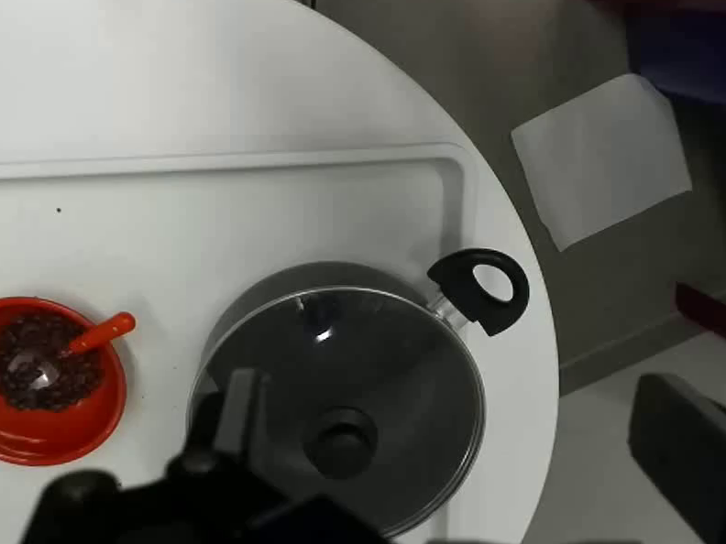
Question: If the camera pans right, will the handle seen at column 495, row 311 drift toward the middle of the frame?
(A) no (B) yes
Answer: (B)

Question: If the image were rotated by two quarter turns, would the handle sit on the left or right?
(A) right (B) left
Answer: (B)

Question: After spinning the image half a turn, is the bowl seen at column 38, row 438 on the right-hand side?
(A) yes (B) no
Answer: (A)

